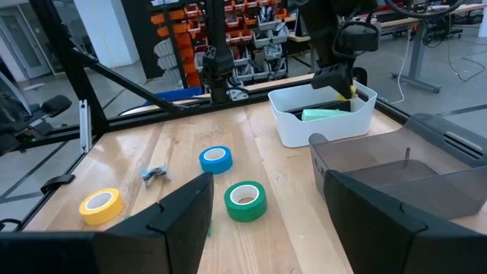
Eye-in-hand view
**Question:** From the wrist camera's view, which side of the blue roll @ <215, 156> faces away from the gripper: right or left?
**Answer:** left

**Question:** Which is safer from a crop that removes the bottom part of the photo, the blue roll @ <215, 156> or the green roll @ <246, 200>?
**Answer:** the blue roll

